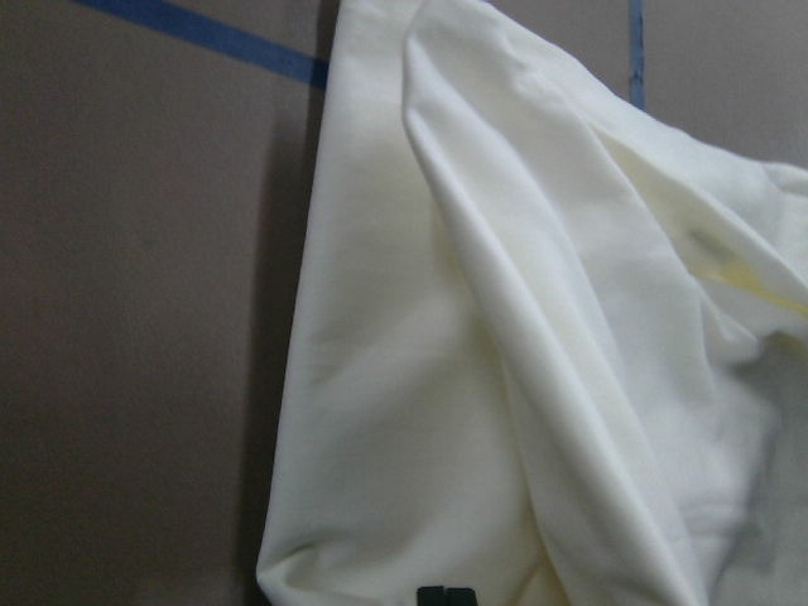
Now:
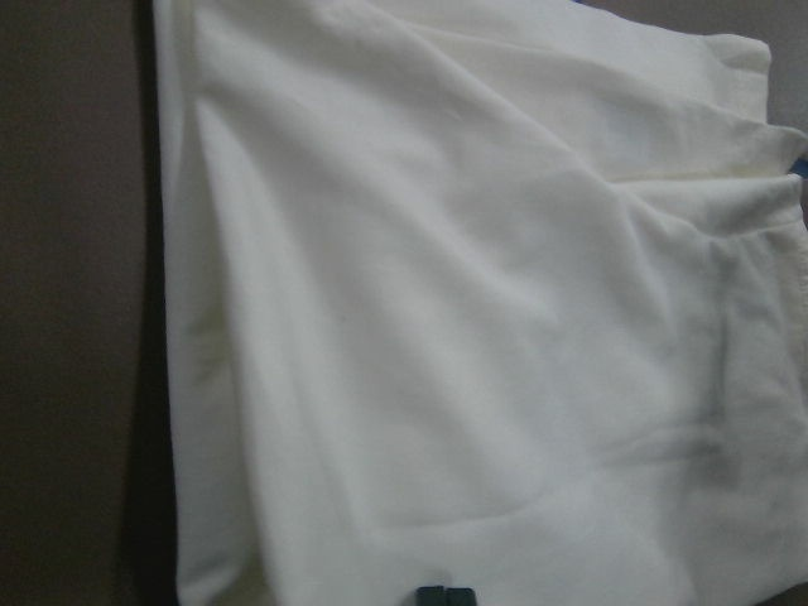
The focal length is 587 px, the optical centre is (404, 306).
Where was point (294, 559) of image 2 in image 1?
out of view
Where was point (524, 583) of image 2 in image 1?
out of view
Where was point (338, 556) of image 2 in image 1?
out of view
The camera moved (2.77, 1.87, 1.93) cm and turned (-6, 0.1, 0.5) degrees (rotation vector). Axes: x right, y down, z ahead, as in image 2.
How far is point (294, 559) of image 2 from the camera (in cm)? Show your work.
Same point in image 1: out of view, so can't triangulate
Depth by eye ≈ 16.5 cm
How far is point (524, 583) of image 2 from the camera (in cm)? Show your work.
Same point in image 1: out of view, so can't triangulate
Depth by eye ≈ 20.9 cm
